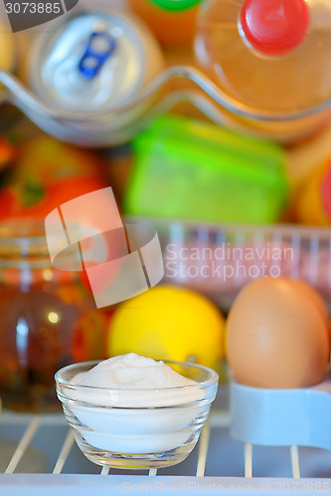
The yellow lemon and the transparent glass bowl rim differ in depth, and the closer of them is the transparent glass bowl rim.
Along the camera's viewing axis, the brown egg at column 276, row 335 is 0.55 meters out.
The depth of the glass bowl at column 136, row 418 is 0.49 meters.
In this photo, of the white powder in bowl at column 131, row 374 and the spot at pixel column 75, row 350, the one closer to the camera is the white powder in bowl at column 131, row 374.
